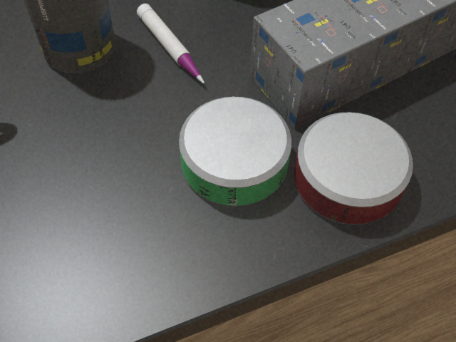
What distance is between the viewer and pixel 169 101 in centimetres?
49.2

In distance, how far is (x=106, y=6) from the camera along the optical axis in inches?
18.89

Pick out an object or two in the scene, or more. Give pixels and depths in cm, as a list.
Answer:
- can [352,167]: 41.4 cm

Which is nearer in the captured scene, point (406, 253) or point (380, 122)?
point (380, 122)

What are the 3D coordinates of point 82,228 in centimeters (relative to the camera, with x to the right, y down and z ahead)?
(-10.8, 4.3, 42.4)

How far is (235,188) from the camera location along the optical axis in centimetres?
41.0

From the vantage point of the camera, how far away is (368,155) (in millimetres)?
420

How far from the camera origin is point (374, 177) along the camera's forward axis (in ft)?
1.345

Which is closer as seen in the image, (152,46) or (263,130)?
(263,130)

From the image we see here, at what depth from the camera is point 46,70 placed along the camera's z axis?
0.510m

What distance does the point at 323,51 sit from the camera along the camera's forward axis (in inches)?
16.91

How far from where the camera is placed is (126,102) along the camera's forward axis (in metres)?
0.491

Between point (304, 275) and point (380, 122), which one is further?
point (380, 122)

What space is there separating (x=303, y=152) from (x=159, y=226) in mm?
121

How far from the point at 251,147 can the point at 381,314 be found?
93.9 centimetres

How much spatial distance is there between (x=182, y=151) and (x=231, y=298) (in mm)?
113

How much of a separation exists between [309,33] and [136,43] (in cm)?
17.3

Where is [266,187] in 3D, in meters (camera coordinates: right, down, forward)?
(0.028, 0.012, 0.421)
